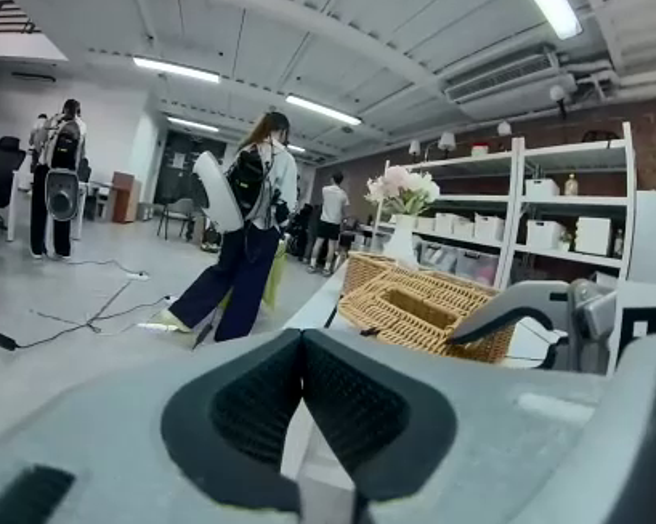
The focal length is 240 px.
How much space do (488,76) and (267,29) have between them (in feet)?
8.279

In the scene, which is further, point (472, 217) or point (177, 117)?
point (177, 117)

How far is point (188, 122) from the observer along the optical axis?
13.724ft

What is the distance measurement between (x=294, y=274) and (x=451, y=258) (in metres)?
2.125

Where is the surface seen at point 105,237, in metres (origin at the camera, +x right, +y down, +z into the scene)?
(-3.266, -0.200, 2.738)

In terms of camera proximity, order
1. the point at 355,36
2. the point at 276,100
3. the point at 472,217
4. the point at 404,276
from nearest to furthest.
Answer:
the point at 404,276 < the point at 355,36 < the point at 472,217 < the point at 276,100

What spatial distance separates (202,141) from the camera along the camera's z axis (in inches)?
188.85

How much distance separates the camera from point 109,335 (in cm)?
115.0

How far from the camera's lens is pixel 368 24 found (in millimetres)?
1694

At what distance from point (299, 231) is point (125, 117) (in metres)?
4.257

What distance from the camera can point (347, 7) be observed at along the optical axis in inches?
58.79

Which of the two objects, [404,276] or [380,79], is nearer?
[404,276]

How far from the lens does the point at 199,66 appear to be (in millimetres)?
2666

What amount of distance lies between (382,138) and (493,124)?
230.9cm

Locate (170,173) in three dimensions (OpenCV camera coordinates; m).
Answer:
(-3.732, -1.981, 4.769)

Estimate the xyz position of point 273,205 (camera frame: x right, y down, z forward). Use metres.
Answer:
(-0.322, -0.329, 1.381)

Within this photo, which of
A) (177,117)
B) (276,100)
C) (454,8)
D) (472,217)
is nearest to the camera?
(454,8)

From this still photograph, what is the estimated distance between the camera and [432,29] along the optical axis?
160.2 centimetres

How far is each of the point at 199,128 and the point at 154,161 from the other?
4.411 feet

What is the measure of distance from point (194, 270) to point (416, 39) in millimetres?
3613

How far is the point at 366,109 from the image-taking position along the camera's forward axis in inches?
139.31

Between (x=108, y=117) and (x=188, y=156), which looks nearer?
(x=108, y=117)

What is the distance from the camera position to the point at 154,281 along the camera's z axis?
6.820ft
